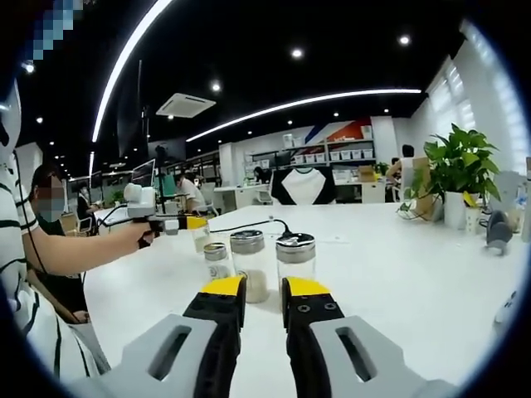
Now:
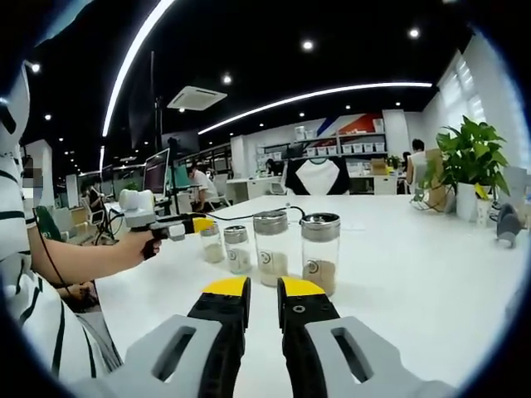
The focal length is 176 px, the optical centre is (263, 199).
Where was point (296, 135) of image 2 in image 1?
[284, 143]
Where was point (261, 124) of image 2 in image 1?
[250, 132]
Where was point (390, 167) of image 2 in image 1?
[378, 173]
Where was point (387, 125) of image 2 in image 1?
[376, 132]
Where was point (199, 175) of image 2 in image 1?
[187, 183]
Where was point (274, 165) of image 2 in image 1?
[262, 173]
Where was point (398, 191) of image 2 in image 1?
[386, 198]
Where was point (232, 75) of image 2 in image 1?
[221, 82]
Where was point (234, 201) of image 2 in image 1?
[222, 209]
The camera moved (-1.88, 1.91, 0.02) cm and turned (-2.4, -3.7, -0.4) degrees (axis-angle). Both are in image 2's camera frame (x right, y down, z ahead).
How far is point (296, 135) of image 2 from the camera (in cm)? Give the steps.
In image 1: (284, 143)
Lens distortion: small
Without the rotation = (284, 143) rotated by (2.4, 3.7, 0.4) degrees = (296, 134)
Disparity in y = 134 − 135 = -1 px, too small to triangulate
Depth by eye ≈ 521.9 cm
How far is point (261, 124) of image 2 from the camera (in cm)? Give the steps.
In image 1: (250, 132)
Lens distortion: small
Without the rotation = (250, 132) rotated by (2.4, 3.7, 0.4) degrees = (262, 124)
Disparity in x = 262 − 261 = 1 px, too small to triangulate
Depth by eye ≈ 559.2 cm
